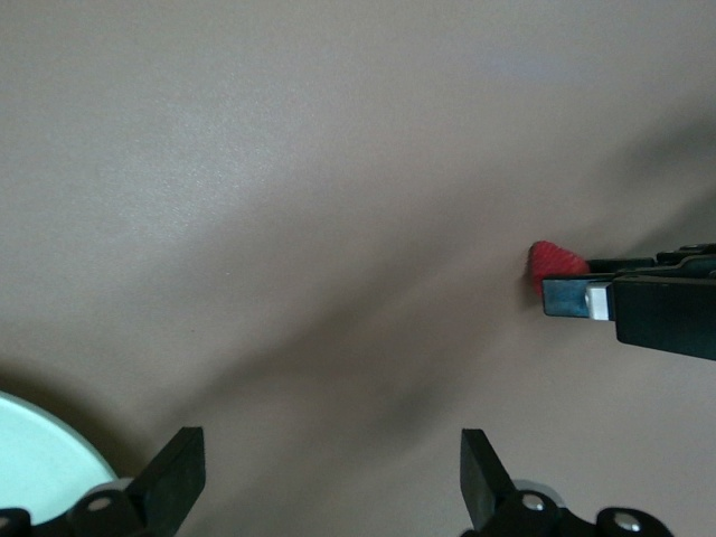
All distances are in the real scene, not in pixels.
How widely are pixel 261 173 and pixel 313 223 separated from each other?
35 mm

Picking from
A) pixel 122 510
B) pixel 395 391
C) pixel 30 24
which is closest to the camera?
pixel 122 510

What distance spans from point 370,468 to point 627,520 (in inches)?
6.88

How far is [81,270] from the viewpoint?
20.1cm

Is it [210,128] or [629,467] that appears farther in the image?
[629,467]

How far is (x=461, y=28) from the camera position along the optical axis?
0.22m

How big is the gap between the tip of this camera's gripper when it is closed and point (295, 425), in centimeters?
8.0

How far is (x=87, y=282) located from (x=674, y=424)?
0.37 meters

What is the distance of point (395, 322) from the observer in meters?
0.24

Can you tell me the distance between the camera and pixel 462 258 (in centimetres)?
24.2

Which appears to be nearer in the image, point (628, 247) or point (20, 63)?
point (20, 63)

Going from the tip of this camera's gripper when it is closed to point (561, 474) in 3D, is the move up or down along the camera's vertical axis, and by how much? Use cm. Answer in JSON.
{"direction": "down", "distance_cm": 6.9}

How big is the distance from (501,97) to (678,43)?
0.12 m

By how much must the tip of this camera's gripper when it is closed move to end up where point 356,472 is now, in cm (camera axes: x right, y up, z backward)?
(0.7, -5.3, -8.5)

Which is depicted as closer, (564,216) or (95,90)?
(95,90)

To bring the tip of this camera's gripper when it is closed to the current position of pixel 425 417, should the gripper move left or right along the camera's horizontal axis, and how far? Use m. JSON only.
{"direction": "right", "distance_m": 0.048}

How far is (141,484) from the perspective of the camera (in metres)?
0.11

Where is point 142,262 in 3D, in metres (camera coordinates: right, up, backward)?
(-0.105, 0.005, -0.206)

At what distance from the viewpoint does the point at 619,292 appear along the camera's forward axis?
0.20 metres

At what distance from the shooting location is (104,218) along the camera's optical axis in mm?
200

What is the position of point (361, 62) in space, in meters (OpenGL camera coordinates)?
(0.000, 0.104, -0.212)

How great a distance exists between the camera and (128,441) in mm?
219

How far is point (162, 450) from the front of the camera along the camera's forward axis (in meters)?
0.13

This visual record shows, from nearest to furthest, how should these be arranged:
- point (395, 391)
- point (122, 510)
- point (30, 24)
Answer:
point (122, 510) → point (30, 24) → point (395, 391)

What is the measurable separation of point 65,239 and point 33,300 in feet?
0.11

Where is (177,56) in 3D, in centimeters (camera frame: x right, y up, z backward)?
(-8.3, 9.8, -19.5)
